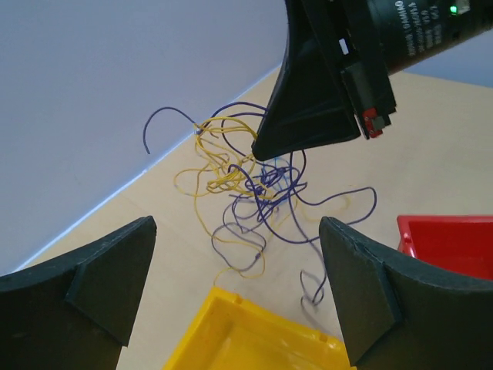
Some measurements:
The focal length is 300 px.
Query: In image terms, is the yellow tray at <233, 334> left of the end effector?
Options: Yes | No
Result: Yes
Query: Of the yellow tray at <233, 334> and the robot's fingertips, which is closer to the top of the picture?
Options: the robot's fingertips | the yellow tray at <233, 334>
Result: the robot's fingertips
